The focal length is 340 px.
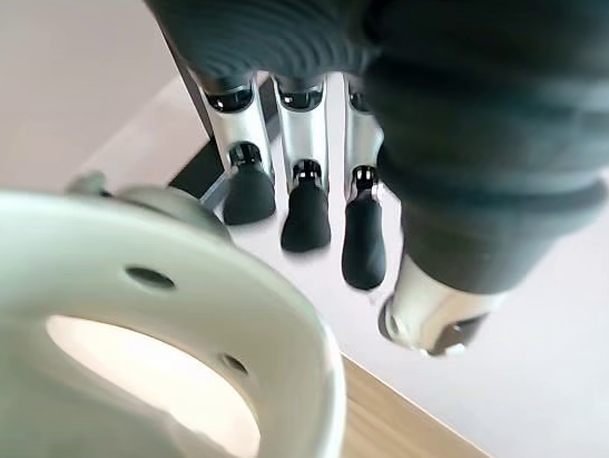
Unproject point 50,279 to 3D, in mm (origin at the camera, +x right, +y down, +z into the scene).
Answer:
(-59, 12, 80)

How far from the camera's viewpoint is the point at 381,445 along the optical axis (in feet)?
0.373

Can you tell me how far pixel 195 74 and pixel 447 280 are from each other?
8.1 cm

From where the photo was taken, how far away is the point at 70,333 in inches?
3.89

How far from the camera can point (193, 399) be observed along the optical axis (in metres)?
0.093

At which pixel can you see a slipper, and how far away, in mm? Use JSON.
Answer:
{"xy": [69, 257], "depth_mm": 74}

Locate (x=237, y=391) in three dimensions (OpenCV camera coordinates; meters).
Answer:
(-0.018, 0.045, 0.092)

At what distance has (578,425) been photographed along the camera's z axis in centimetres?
16.2

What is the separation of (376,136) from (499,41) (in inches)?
3.22

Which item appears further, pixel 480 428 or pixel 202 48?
pixel 480 428

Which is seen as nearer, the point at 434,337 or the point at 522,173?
the point at 522,173

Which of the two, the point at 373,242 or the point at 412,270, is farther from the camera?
the point at 373,242

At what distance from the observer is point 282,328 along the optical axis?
0.296 feet

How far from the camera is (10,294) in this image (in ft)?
0.266

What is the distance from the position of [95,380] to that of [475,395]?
0.167m

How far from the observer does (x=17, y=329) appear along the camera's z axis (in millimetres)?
90

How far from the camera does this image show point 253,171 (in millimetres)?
147

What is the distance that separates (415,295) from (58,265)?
0.257ft
